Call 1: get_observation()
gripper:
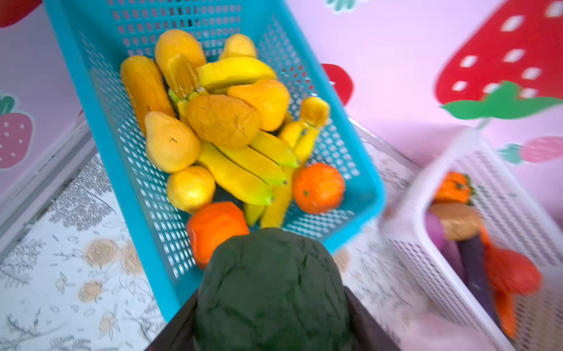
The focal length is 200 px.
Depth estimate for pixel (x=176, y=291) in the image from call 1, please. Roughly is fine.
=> approx. 16cm
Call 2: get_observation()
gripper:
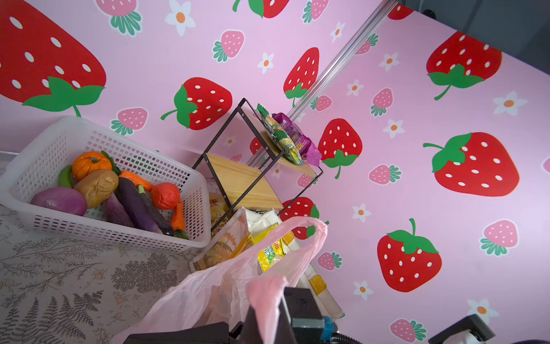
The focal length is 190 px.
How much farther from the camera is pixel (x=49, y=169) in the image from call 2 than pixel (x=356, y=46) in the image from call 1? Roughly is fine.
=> 6cm
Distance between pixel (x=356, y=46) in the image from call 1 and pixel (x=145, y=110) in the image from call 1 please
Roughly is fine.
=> approx. 33cm
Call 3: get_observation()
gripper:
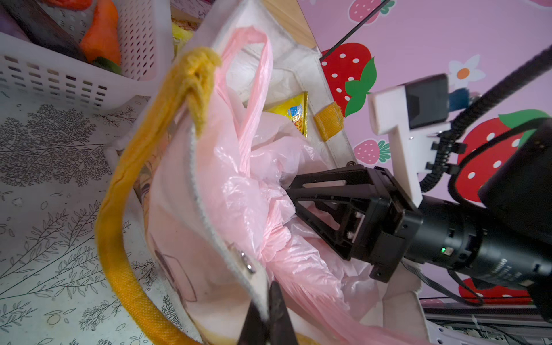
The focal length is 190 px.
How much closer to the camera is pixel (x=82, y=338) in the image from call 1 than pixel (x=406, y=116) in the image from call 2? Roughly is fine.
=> 45cm
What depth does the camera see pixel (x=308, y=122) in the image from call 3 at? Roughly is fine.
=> approx. 25cm
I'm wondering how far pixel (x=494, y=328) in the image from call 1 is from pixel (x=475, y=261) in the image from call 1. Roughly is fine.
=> approx. 13cm
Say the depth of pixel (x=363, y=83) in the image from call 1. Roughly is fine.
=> approx. 36cm
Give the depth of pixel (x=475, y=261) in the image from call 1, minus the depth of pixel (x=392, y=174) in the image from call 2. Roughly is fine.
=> -32cm
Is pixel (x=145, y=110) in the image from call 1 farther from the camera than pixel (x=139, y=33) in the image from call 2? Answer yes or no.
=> no
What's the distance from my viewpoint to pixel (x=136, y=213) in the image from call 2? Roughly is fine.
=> approx. 45cm
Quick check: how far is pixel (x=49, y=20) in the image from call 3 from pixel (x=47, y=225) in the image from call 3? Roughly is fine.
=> approx. 20cm
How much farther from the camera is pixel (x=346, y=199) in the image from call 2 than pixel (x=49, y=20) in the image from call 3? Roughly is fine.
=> 54cm
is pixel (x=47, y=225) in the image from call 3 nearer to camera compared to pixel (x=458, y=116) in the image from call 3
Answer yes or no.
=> no
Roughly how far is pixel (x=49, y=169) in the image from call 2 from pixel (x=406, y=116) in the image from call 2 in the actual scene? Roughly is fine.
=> approx. 97cm
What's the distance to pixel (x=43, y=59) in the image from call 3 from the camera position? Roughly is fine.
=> approx. 14cm
